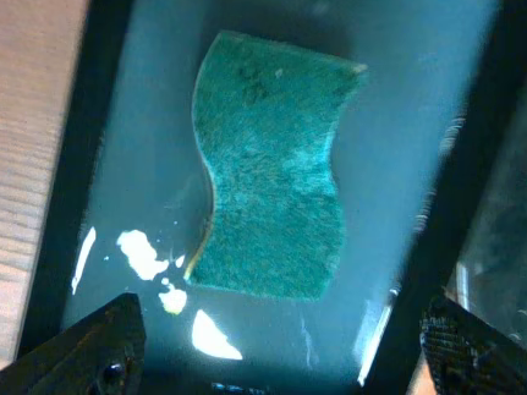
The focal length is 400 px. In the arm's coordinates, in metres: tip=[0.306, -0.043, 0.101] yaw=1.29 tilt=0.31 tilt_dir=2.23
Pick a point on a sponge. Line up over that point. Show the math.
Sponge: at (272, 163)
Going straight down, the gripper lands at: (244, 207)
Gap right in the picture ≈ 0.013 m
Gap up in the picture ≈ 0.021 m
Picture right, in the arm's axes = (cos(yaw), sin(yaw)) = (cos(1.29), sin(1.29)) = (0.277, 0.961)
Picture up, in the arm's axes = (-sin(yaw), cos(yaw)) = (-0.961, 0.277)
Move = gap right × picture right + gap up × picture up = 0.013 × (0.277, 0.961) + 0.021 × (-0.961, 0.277) = (-0.017, 0.018) m
Goal = tip + move = (0.306, -0.043) + (-0.017, 0.018) = (0.289, -0.025) m
Distance to move = √((-0.017)² + 0.018²) = 0.025 m
Lined up to begin with (within 0.02 m)? 0.025 ≥ 0.02, so no
